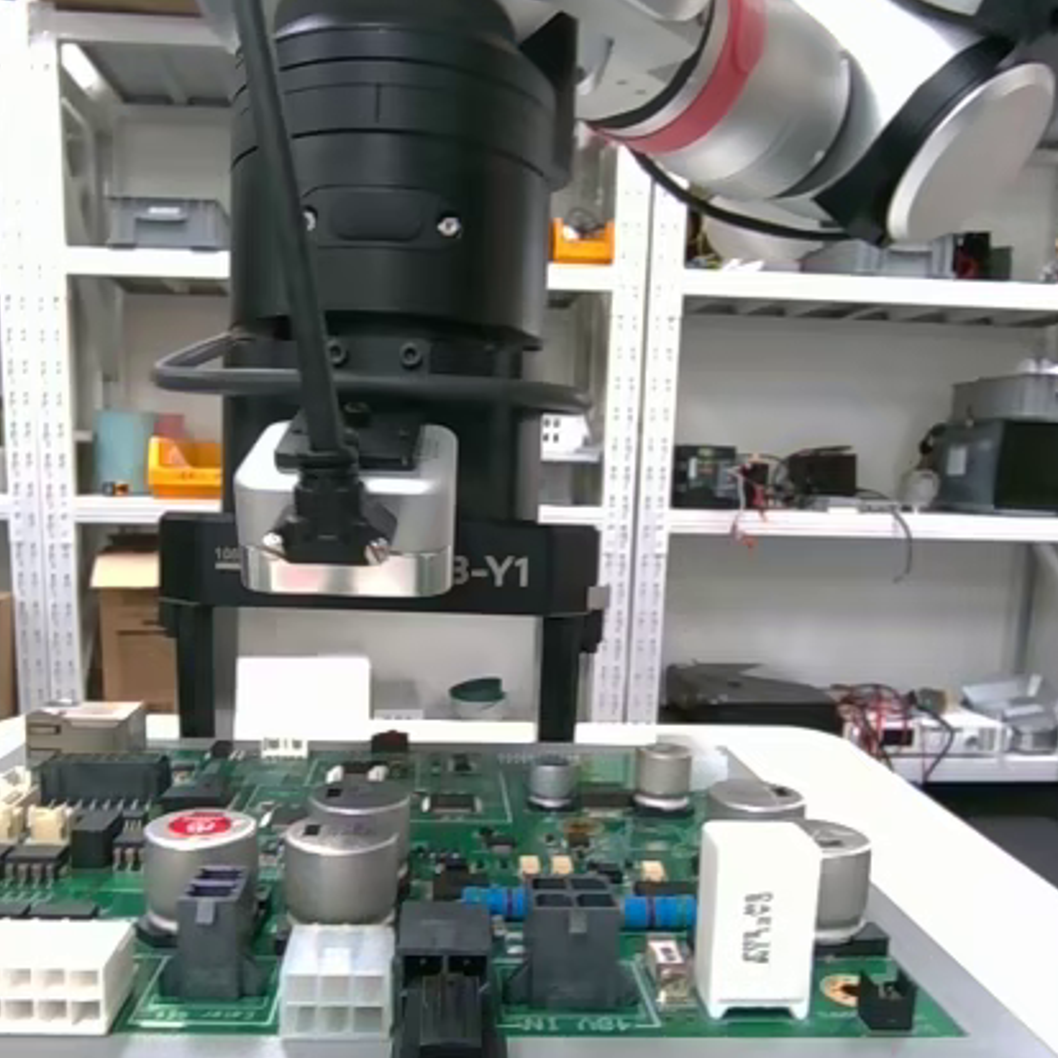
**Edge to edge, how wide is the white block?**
0.7 inches, roughly.

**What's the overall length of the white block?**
It comes to about 1.1 inches.

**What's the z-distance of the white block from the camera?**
Around 6.0 inches.

